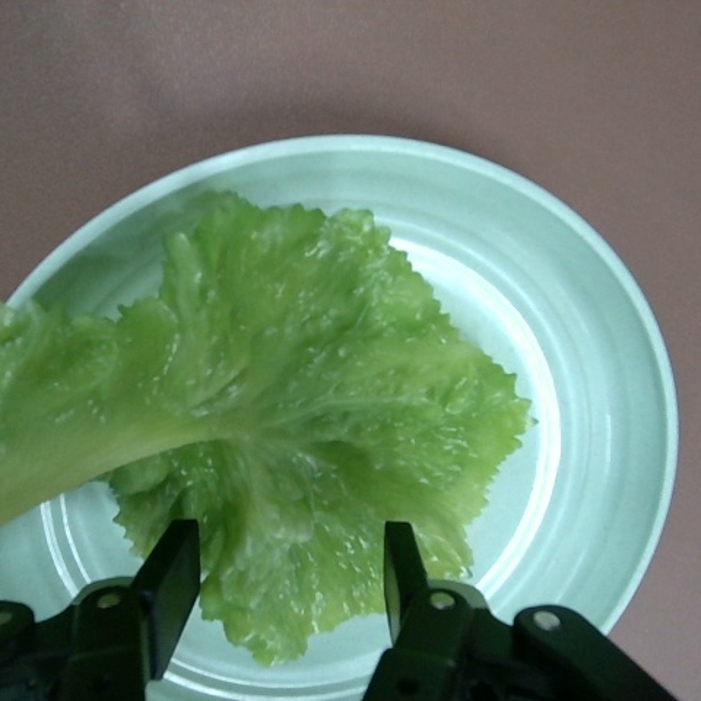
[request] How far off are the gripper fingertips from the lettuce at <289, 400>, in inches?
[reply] 2.5 inches
